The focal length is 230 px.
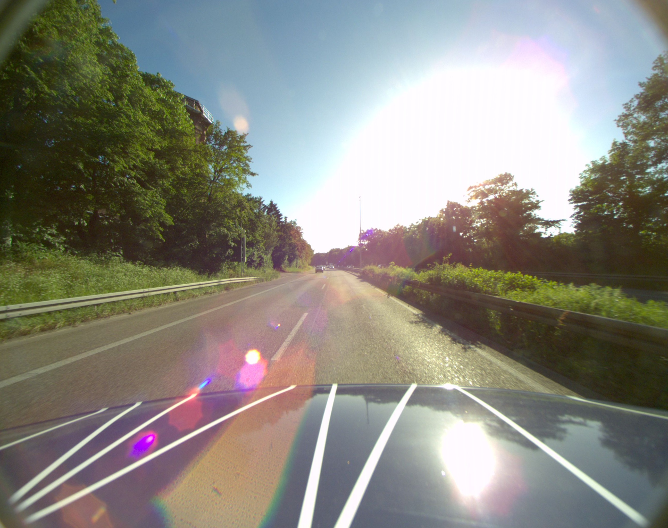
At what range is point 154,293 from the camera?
10.4m

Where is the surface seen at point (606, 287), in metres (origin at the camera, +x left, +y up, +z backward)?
(-17.05, -1.31, -14.77)

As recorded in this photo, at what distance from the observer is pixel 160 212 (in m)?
13.6

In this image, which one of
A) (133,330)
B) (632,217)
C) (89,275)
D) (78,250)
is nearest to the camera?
(133,330)

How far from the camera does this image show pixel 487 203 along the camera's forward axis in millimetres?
35668

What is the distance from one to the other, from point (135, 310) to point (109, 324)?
4.73 feet

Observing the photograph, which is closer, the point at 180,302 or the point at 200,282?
the point at 180,302

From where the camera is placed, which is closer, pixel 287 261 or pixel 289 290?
pixel 289 290

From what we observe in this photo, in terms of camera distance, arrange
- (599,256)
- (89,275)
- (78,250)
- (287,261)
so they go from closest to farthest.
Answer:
(89,275)
(78,250)
(599,256)
(287,261)

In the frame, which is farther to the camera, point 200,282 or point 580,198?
point 580,198

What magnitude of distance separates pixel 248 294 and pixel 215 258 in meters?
8.86

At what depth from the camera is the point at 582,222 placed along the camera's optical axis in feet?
58.2

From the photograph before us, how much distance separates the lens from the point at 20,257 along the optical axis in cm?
964

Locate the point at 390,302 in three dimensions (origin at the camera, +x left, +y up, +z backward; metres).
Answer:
(-2.38, -1.54, -10.14)

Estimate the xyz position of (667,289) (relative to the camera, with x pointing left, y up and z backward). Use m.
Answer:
(-17.34, -1.18, -12.24)

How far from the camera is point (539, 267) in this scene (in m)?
24.5

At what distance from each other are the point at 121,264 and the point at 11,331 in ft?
33.4

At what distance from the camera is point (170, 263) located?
1734 centimetres

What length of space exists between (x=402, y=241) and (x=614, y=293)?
4622cm

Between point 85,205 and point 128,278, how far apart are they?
4.03m

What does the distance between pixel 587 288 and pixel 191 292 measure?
24.3 metres

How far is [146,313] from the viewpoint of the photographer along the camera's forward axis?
9.52m

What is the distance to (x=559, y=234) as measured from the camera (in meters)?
27.2
